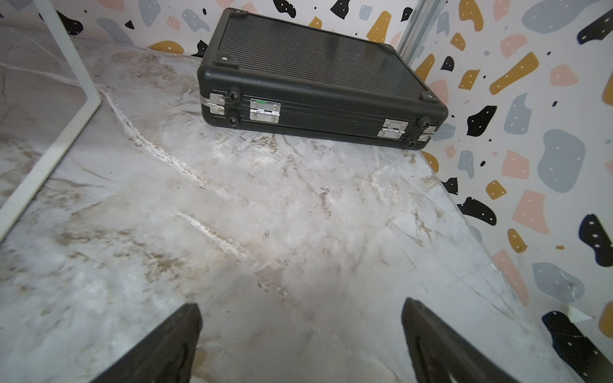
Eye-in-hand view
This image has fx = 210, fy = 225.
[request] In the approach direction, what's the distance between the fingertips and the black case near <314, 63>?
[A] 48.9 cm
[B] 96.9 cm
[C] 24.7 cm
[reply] [C] 24.7 cm
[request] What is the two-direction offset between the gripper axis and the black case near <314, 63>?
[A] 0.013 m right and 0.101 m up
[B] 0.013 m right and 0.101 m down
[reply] [A] 0.013 m right and 0.101 m up
